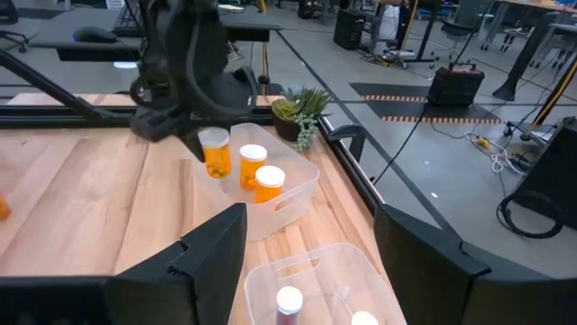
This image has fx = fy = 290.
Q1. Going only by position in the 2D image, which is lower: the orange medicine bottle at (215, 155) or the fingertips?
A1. the fingertips

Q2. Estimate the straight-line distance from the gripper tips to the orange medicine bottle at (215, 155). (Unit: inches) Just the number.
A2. 13.1

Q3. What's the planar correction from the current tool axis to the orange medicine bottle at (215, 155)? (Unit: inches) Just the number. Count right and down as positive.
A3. (-4.5, 3.2)

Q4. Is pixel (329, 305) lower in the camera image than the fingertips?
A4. yes

